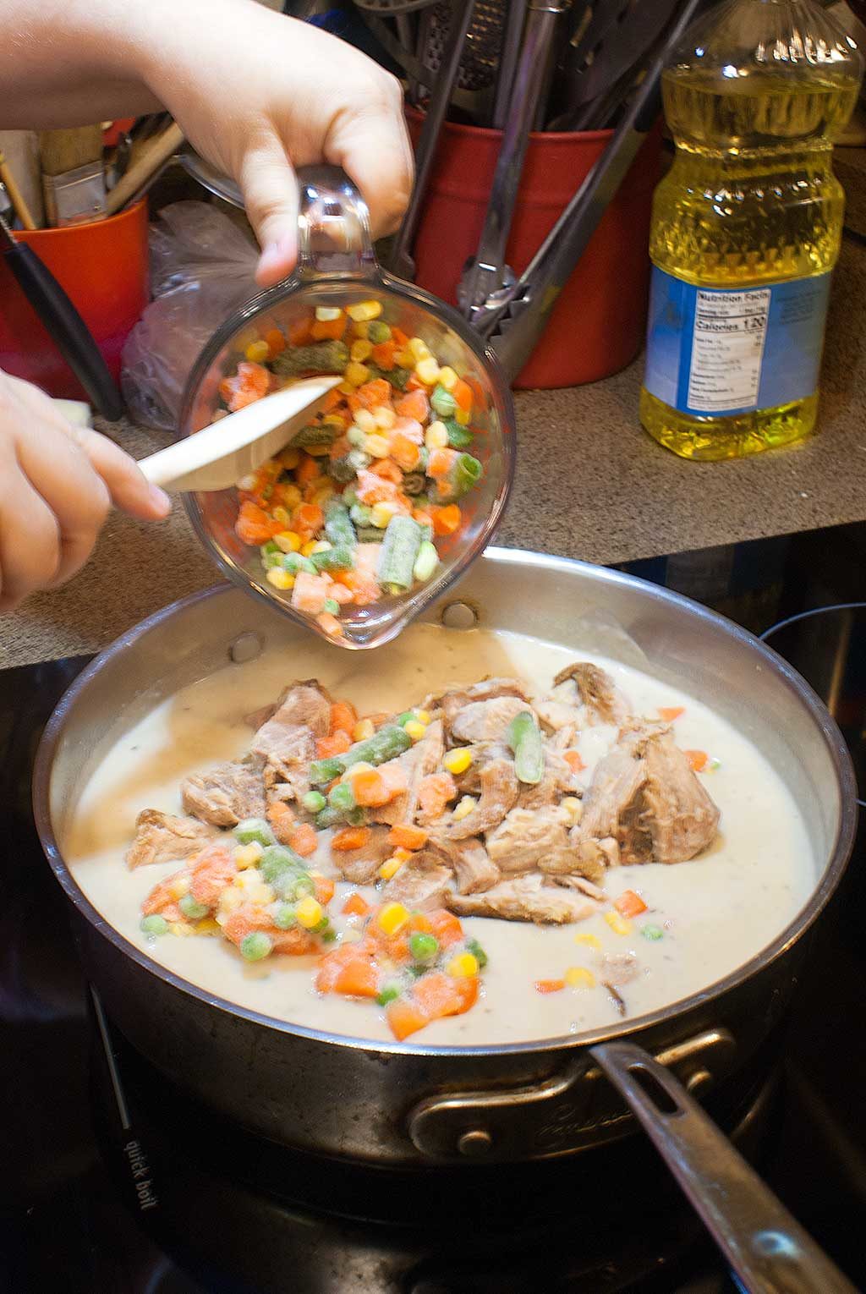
The vector from the plastic bag @ (183, 305) to the glass measuring cup @ (405, 310) has a length of 25.4 centimeters.
The width of the glass measuring cup @ (405, 310) is 11.4 centimeters.
Seen from the camera, of the plastic bag @ (183, 305) and the cut green bean @ (399, 554) the further one is the plastic bag.
The distance from the white spatula @ (237, 439) to the cut green bean @ (399, 554) is 7.7 centimeters.
The longest side of the cut green bean @ (399, 554) is approximately 2.8 centimeters.
Physically, the glass measuring cup @ (405, 310) is about 16.8 centimeters in length.
The white spatula @ (237, 439) appears at a camera distance of 61.5 centimeters.
